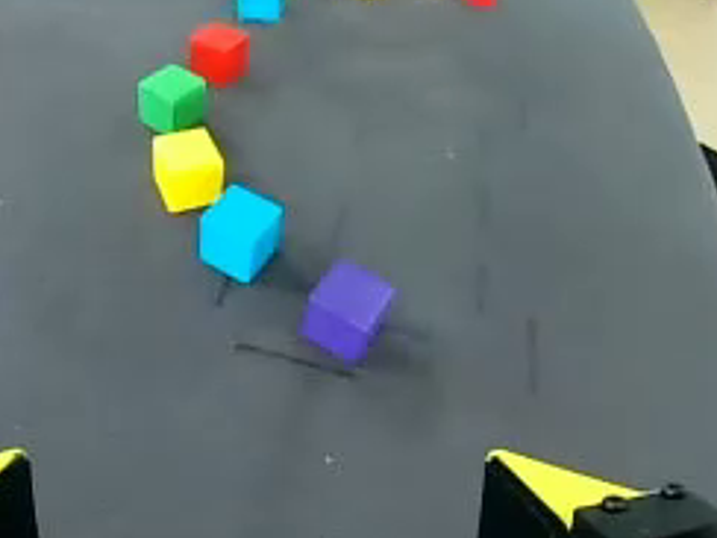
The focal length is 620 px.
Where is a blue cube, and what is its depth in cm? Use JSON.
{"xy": [239, 236], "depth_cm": 29.4}
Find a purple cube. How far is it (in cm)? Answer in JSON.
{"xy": [351, 301], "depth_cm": 27.0}
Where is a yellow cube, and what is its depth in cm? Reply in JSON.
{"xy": [186, 163], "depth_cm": 31.8}
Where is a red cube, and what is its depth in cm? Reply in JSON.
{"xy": [218, 45], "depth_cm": 40.2}
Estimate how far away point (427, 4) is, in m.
0.54
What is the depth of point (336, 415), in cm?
26.3
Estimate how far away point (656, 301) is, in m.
0.32
